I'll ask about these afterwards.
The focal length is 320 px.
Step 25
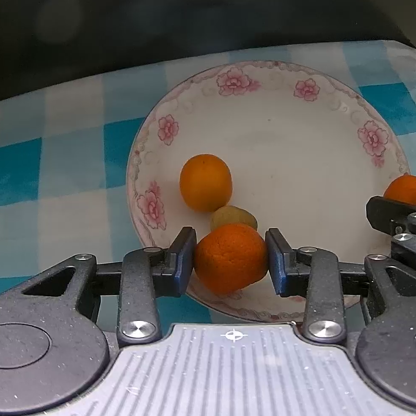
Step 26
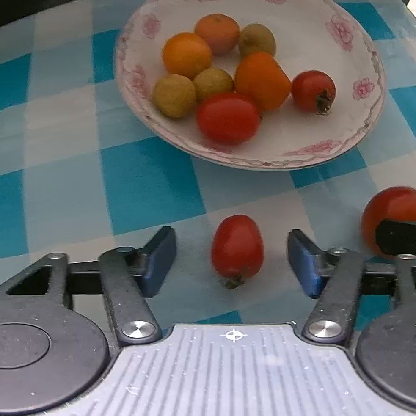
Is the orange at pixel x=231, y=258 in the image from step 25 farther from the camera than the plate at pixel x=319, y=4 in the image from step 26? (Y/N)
N

